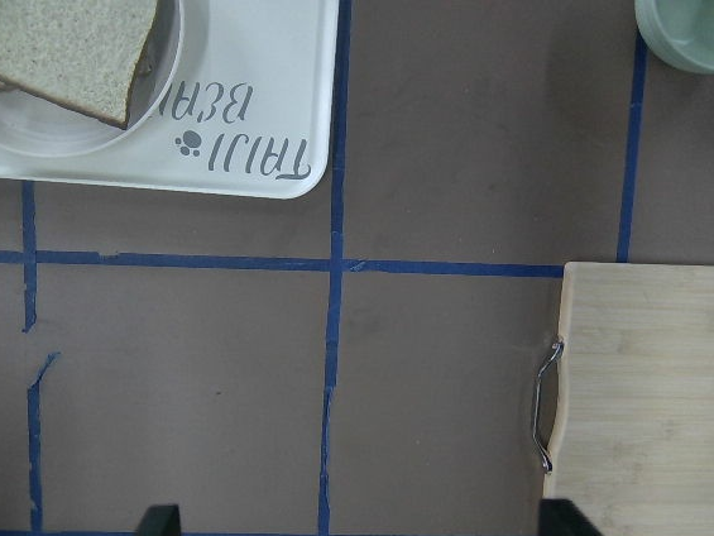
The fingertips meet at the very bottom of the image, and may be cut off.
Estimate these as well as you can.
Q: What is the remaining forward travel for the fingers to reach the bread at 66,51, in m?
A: Around 0.27 m to go.
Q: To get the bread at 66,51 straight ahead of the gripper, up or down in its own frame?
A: Go up.
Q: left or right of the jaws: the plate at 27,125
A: Going by the photo, left.
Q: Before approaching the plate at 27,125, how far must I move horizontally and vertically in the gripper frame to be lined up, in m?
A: Move 0.23 m left and 0.16 m up.
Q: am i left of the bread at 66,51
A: no
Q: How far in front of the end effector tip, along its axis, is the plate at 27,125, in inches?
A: Approx. 12 in.
